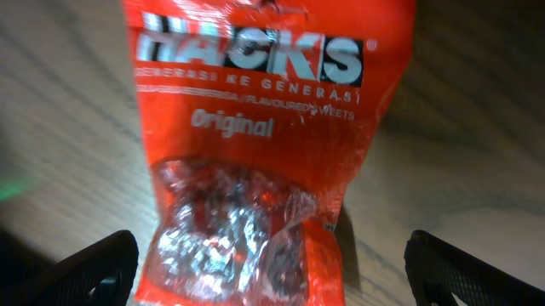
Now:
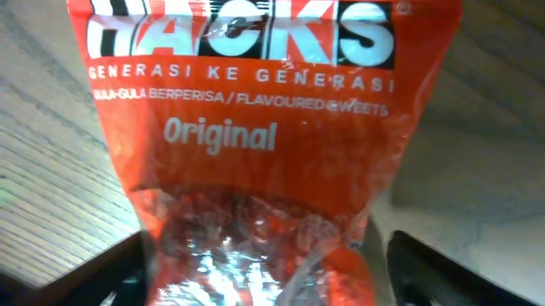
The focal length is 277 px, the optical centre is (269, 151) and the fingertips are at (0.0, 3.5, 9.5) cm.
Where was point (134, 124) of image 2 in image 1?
[169, 112]
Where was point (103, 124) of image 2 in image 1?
[141, 111]
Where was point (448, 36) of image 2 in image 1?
[402, 67]
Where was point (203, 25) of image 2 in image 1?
[226, 45]
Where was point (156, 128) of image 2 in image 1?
[185, 116]
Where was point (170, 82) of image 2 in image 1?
[199, 84]
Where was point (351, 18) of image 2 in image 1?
[334, 49]
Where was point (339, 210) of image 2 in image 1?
[316, 186]
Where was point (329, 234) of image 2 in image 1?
[307, 203]
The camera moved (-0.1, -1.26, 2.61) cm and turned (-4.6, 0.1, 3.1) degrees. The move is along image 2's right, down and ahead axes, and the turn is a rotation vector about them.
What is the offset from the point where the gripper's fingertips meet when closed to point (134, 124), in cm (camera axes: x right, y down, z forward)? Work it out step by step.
Match in image 1: (169, 112)
Lens distortion: small
With the camera's turn undone = (169, 112) rotated by (4.6, -0.1, -3.1) degrees = (164, 95)
Parallax in x = 164 - 134 = 30 px
Pixels from centre = 164 - 269 = -105 px
Depth = (focal length * move right - pixels from centre * move ahead) / parallax = (277 * (-0.1) - (-105) * 2.61) / 30 = (-27.7 - (-274.05)) / 30 = 246.35 / 30 = 8.2 cm
Right of the camera = (x - centre x) * depth / focal length = (134 - 269) * 8.2 / 277 = -4.0 cm
Down from the camera = (y - centre y) * depth / focal length = (124 - 151) * 8.2 / 277 = -0.8 cm
From the fingertips = (right, down, depth) - fingertips = (-4.0, -0.8, 8.2) - (0.0, 3.5, 9.5) = (-4.0, -4.3, -1.3) cm
Between the fingers? no
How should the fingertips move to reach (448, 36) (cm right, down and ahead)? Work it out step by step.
Match in image 1: (402, 67)
Lens distortion: small
With the camera's turn undone = (402, 67) rotated by (4.6, -0.1, -3.1) degrees = (400, 35)
Parallax in x = 400 - 448 = -48 px
Pixels from centre = 400 - 269 = 131 px
Depth = (focal length * move right - pixels from centre * move ahead) / parallax = (277 * (-0.1) - 131 * 2.61) / (-48) = (-27.7 - 341.91) / (-48) = -369.61 / (-48) = 7.7 cm
Right of the camera = (x - centre x) * depth / focal length = (448 - 269) * 7.7 / 277 = 5.0 cm
Down from the camera = (y - centre y) * depth / focal length = (36 - 151) * 7.7 / 277 = -3.2 cm
From the fingertips = (right, down, depth) - fingertips = (5.0, -3.2, 7.7) - (0.0, 3.5, 9.5) = (5.0, -6.7, -1.8) cm
Between the fingers? no
